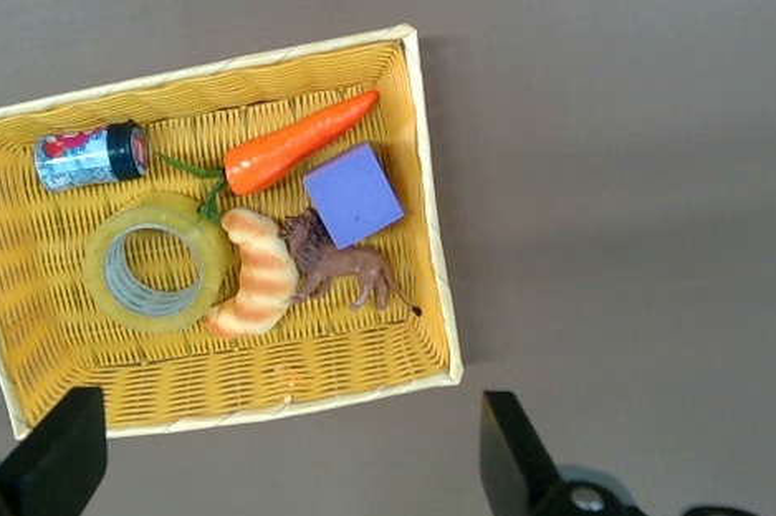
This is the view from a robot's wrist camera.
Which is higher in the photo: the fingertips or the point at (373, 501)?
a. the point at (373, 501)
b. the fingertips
b. the fingertips
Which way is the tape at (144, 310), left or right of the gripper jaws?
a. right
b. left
b. left
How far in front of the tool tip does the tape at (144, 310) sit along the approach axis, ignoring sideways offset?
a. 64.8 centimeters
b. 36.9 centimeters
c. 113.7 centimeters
b. 36.9 centimeters
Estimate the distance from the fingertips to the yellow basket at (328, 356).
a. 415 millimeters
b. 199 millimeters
a. 415 millimeters
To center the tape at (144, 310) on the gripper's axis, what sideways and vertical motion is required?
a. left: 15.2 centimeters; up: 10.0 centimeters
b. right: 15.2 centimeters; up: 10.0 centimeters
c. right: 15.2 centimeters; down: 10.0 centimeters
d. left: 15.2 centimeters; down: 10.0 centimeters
d. left: 15.2 centimeters; down: 10.0 centimeters
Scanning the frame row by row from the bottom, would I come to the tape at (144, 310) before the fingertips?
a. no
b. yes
a. no
